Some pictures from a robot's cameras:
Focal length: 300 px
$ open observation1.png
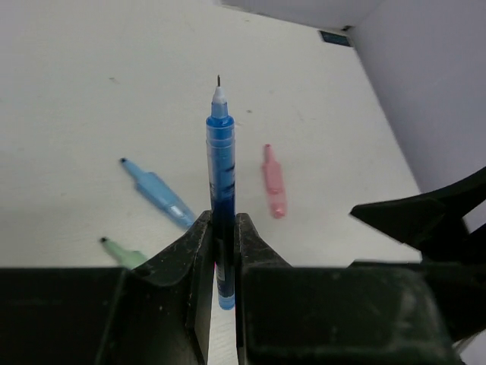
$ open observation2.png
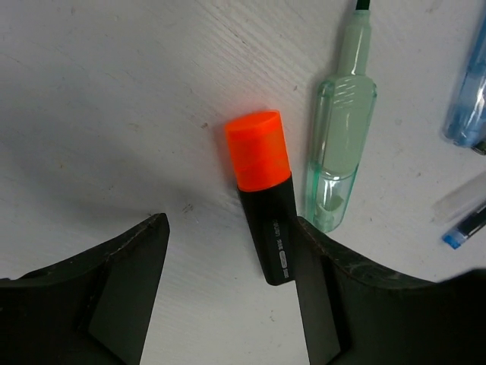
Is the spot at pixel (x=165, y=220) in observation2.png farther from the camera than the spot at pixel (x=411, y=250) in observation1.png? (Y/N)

N

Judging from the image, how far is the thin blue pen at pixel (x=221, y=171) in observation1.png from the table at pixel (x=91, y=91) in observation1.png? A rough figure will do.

330 mm

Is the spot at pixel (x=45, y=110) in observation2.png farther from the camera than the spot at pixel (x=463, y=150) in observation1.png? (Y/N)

N

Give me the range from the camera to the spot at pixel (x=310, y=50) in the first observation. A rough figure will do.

632 mm

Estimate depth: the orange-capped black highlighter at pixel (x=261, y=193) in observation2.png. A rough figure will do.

143 mm

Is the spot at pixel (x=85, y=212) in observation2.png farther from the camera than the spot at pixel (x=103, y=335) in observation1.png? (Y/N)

Y

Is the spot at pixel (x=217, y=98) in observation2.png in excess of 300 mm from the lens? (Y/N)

N

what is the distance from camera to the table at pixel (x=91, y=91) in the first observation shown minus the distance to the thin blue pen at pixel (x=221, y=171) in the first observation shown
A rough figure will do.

258 mm

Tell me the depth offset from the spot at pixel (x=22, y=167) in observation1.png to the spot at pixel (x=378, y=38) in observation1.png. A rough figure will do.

430 mm

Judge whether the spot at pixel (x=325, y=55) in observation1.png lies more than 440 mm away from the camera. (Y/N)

Y

